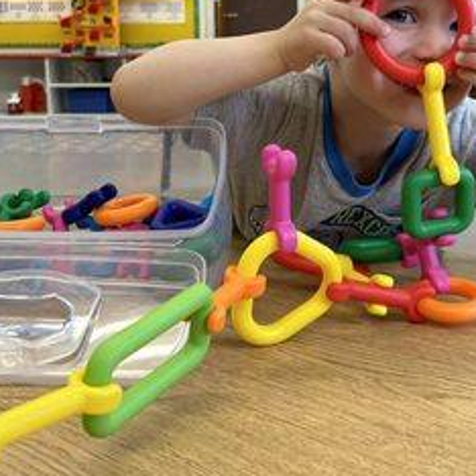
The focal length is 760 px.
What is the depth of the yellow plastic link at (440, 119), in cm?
55.7
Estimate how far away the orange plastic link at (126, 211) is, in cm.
74.9
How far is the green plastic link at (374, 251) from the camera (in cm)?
67.7
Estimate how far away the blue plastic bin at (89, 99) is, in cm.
582.8
